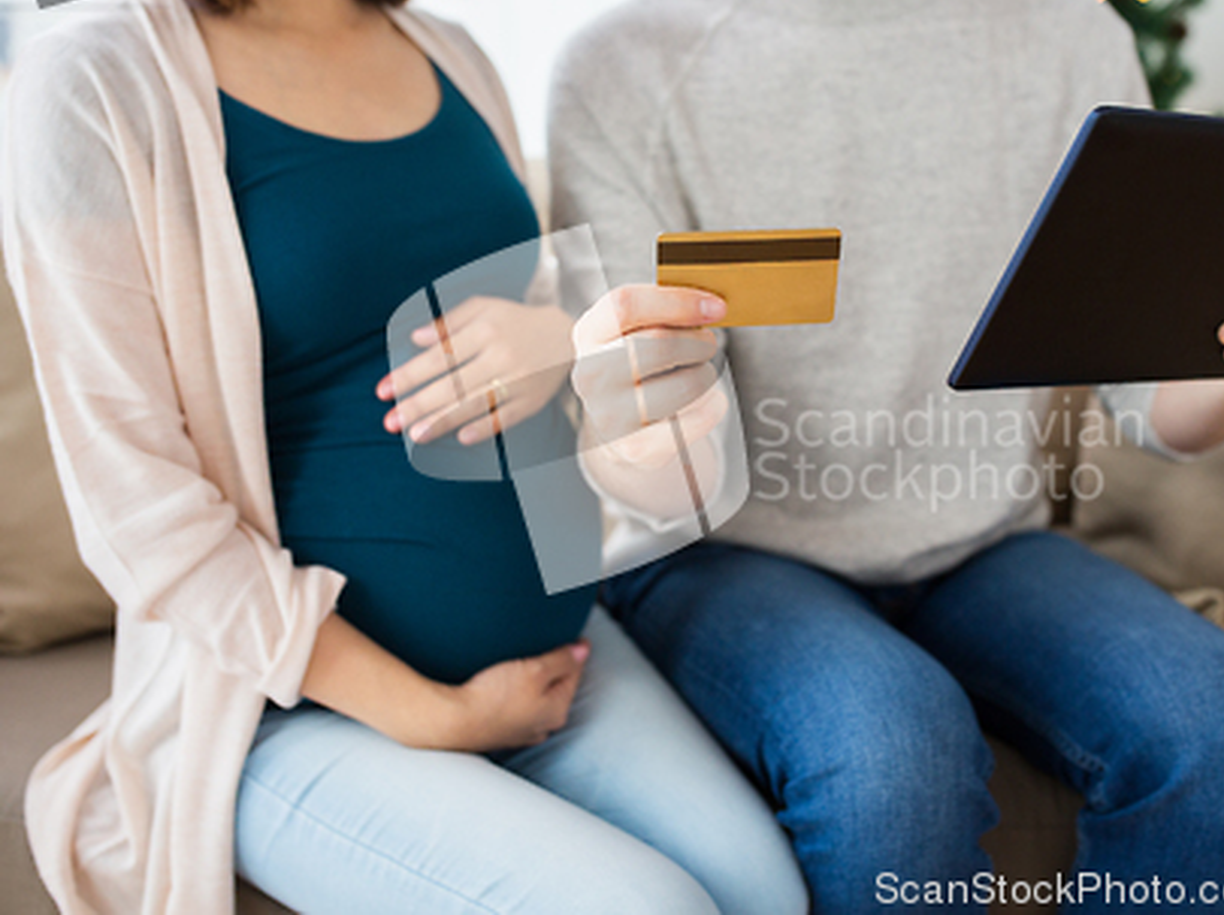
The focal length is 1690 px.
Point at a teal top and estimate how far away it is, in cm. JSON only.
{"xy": [336, 366], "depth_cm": 103.0}
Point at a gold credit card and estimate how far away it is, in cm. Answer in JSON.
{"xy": [757, 273], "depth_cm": 84.8}
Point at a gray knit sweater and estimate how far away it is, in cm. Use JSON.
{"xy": [902, 194], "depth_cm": 117.7}
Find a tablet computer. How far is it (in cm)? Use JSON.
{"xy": [1174, 243], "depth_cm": 91.7}
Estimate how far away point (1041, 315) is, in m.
0.917
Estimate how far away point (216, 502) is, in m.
0.975
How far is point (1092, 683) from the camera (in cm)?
106.4
